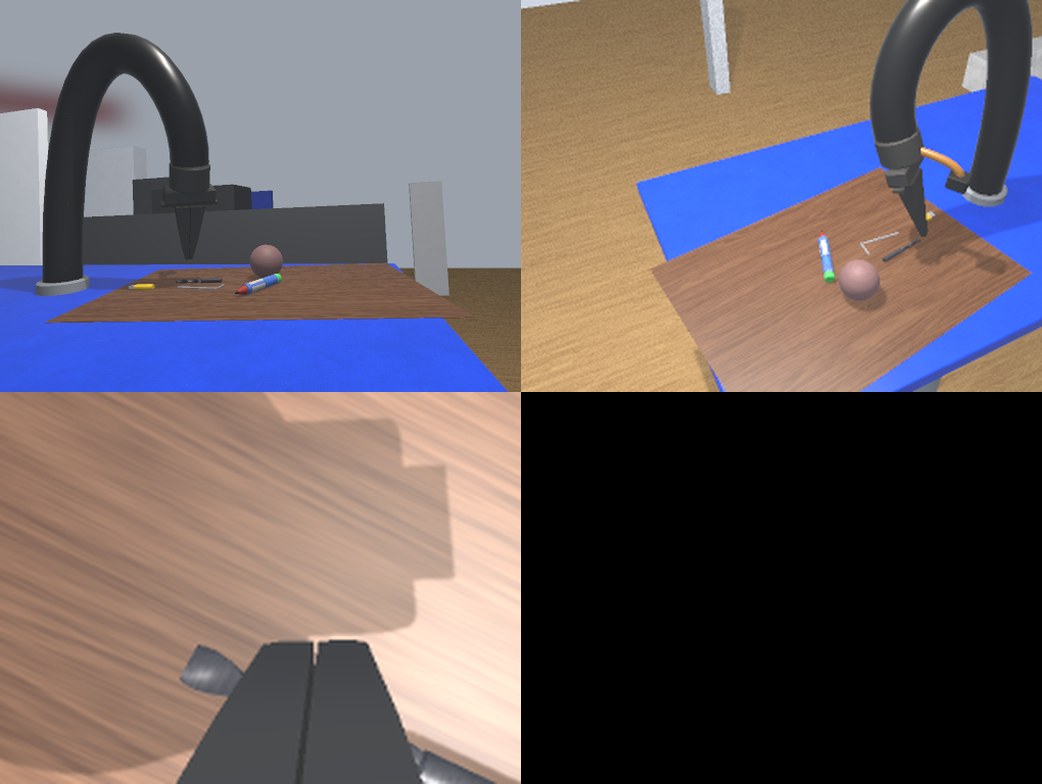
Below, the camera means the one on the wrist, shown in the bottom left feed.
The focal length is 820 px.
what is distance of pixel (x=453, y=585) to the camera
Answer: About 16.5 cm.
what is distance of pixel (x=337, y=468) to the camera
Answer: About 16.4 cm.
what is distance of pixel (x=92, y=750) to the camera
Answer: About 17.9 cm.
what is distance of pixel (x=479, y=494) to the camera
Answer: About 16.1 cm.
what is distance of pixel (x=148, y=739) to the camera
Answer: About 17.7 cm.
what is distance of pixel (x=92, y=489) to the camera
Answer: About 17.0 cm.
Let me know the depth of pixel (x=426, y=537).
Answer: 16.4 cm or so.
